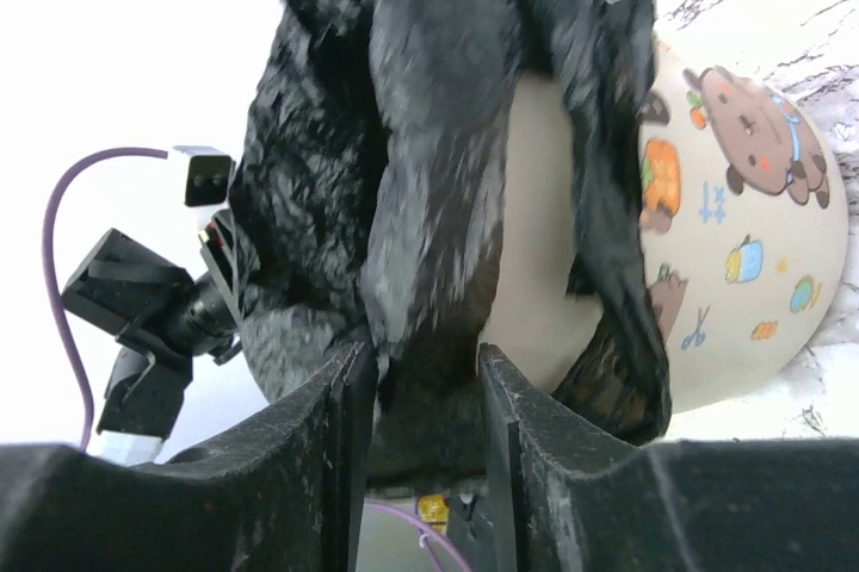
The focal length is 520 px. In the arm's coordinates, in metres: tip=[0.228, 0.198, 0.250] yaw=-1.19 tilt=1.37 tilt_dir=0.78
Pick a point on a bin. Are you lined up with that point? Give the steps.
Bin: pixel (746, 203)
Where the gripper would land if lowered vertically: (425, 354)
Offset right in the image ≈ 0.027 m
Offset up in the image ≈ 0.061 m
Image right, in the arm's axes = (cos(yaw), sin(yaw)) = (cos(-1.19), sin(-1.19)) = (0.372, -0.928)
Image up, in the arm's axes = (-sin(yaw), cos(yaw)) = (0.928, 0.372)
Move = offset right * image right + offset up * image up = 0.027 * (0.372, -0.928) + 0.061 * (0.928, 0.372) = (0.067, -0.002) m
New position = tip + move = (0.228, 0.198) + (0.067, -0.002) = (0.295, 0.196) m
Length of the move = sqrt(0.067^2 + (-0.002)^2) = 0.067 m
Lined up (within 0.02 m)? 0.067 >= 0.02, so no
